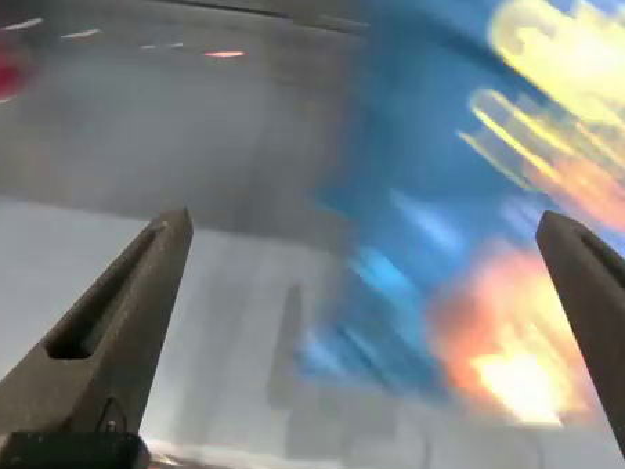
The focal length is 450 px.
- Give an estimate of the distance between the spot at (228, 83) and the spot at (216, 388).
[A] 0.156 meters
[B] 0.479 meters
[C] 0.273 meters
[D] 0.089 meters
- [C]
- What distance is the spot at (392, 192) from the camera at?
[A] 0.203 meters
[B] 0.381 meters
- [A]
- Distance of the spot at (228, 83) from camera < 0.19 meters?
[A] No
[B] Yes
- [A]
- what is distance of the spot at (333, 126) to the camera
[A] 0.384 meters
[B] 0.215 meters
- [A]
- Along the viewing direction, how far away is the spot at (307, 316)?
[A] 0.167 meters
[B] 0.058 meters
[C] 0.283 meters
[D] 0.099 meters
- [C]
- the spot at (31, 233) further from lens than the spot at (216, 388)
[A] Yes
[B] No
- [A]
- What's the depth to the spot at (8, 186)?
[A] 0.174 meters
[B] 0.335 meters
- [B]
